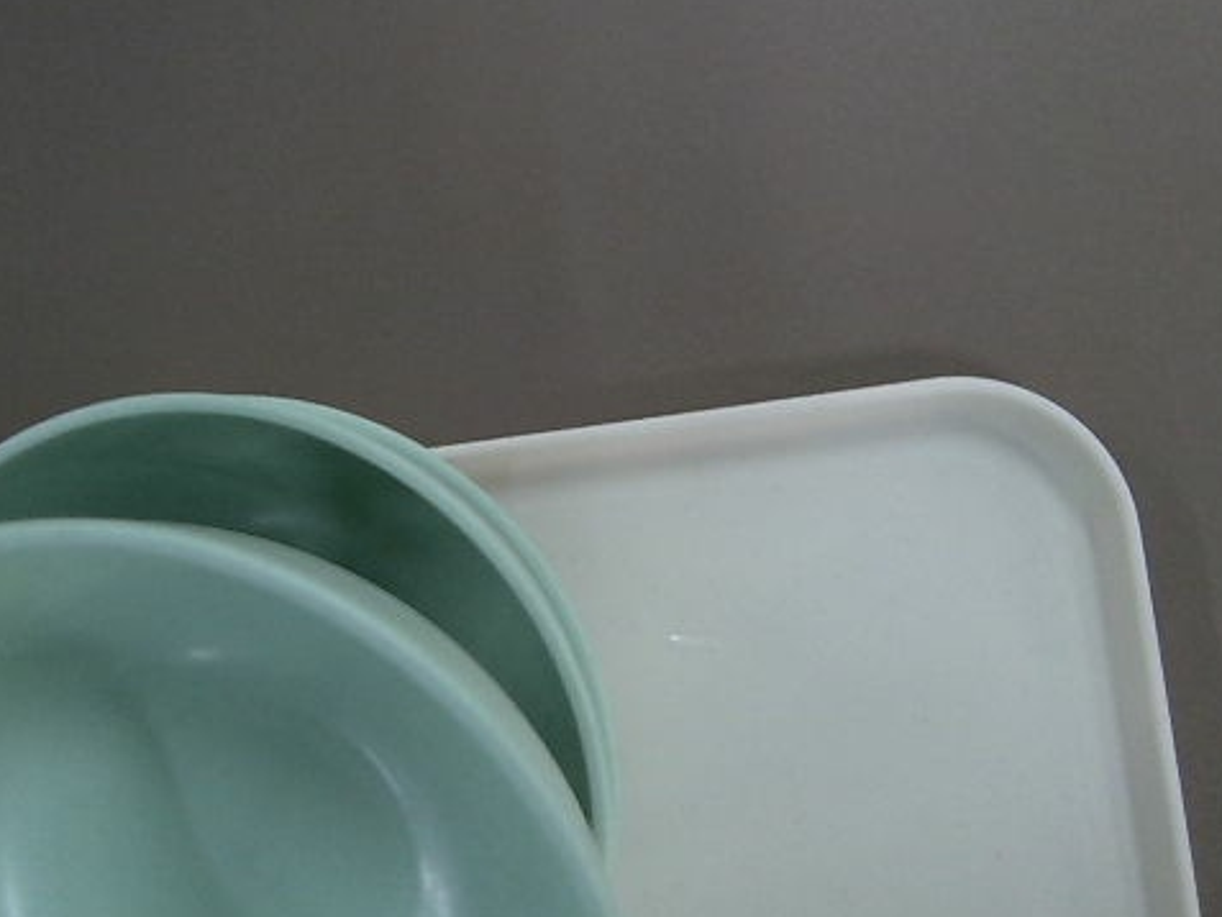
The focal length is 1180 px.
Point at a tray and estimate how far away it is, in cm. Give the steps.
Position in the image: (864, 605)
Opposite edges: (617, 757), (1162, 679)
Span in the image = √((1162 - 617)² + (757 - 679)²) = 551 px
Real span ≈ 11.3 cm
Depth = focal length · real span / span in the image = 1180 · 11.3 / 551 = 24.2 cm
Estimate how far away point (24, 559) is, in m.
0.193
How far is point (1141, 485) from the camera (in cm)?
24.6
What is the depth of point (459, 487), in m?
0.260
